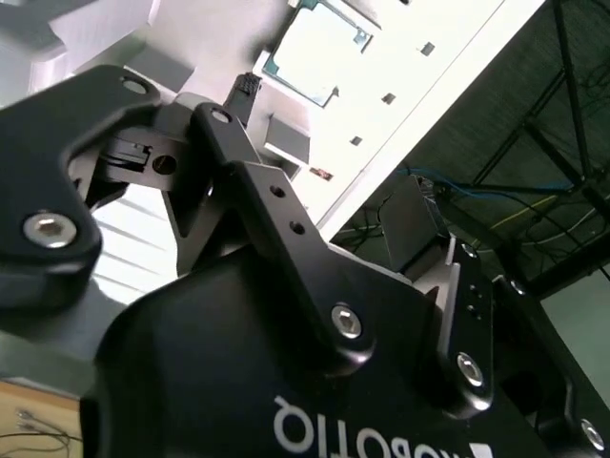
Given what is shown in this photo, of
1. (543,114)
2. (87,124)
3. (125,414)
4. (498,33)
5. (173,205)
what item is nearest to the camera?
(125,414)

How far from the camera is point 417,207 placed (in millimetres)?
134

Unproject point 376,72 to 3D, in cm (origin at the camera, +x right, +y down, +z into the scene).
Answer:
(5.1, -10.8, 26.0)

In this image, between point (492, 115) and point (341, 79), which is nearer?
point (341, 79)

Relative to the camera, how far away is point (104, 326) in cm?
6.3

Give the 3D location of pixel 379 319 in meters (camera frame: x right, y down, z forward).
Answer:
(0.017, 0.020, 0.085)

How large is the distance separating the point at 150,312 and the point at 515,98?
1252mm

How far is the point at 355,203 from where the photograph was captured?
333 millimetres

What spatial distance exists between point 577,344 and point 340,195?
3.605 feet

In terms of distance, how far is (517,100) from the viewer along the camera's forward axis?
1.08 metres

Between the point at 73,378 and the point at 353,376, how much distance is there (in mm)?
47

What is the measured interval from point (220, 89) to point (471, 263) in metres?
0.21

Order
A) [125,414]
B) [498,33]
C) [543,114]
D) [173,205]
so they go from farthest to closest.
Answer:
[543,114] > [498,33] > [173,205] > [125,414]

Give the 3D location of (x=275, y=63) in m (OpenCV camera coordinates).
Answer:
(-0.017, -0.105, 0.241)

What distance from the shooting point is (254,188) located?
8.7 centimetres

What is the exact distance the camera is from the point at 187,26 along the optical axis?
0.24 m

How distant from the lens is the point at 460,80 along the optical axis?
0.26 metres

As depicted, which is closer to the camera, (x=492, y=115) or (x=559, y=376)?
(x=559, y=376)

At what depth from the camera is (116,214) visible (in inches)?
12.98

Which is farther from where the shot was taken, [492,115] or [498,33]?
[492,115]

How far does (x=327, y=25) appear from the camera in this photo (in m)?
0.23

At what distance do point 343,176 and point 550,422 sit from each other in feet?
0.81

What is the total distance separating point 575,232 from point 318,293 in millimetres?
1672
